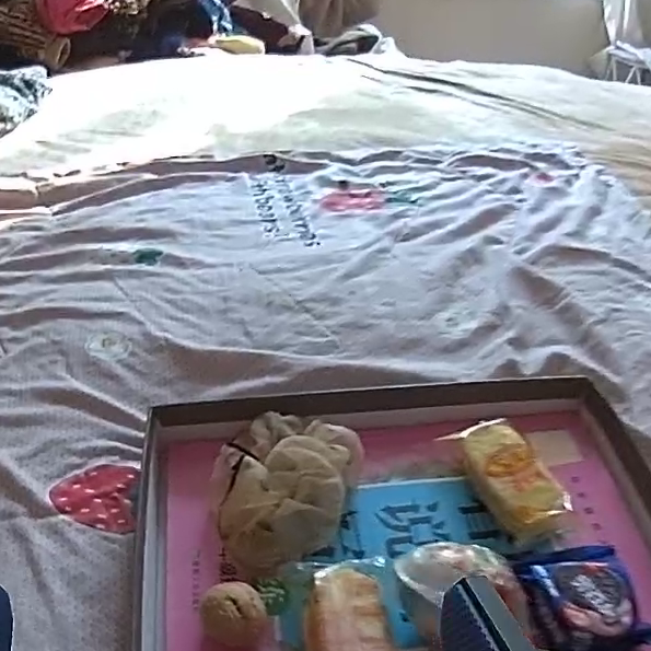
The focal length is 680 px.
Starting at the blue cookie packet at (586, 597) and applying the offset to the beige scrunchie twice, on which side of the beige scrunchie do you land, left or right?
left
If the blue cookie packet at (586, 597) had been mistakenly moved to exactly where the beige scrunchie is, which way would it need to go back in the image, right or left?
right
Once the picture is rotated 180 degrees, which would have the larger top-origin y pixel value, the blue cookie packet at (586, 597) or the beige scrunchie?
the beige scrunchie
